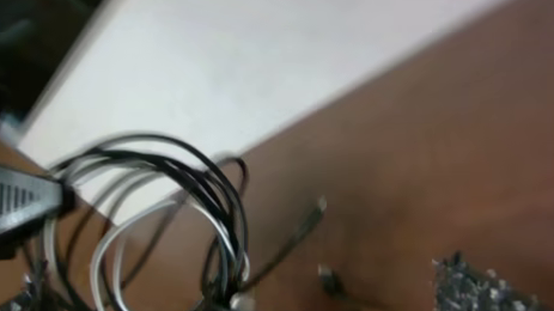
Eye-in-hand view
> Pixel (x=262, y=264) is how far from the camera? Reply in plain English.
The photo places pixel (x=262, y=264) at a depth of 17.4 in.
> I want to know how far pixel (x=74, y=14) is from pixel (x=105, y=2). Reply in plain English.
The 3D distance between pixel (x=74, y=14) and pixel (x=105, y=2) comes to 4.9 in.
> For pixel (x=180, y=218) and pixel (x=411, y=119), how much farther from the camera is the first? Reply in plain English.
Depth-wise, pixel (x=180, y=218) exceeds pixel (x=411, y=119) by 11.3 in.
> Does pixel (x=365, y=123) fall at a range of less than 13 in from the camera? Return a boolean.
False
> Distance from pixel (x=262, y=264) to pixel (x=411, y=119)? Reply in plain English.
A string stretched from pixel (x=411, y=119) to pixel (x=262, y=264) would measure 9.0 in.
